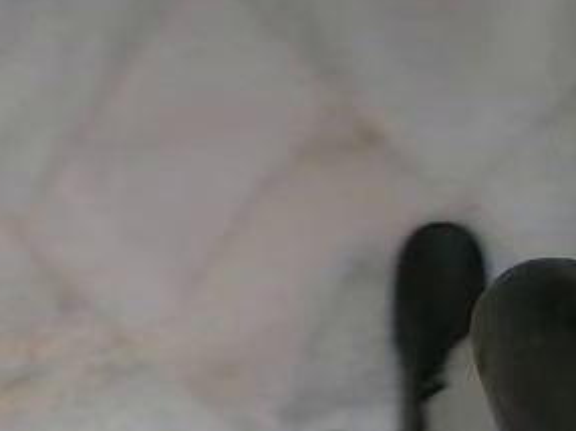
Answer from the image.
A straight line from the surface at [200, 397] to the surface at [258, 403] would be 45 millimetres long.
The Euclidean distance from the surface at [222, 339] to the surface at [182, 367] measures 39 millimetres.
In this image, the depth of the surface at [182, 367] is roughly 626 millimetres.
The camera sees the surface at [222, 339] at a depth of 626 millimetres.
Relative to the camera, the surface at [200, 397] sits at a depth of 626 millimetres.
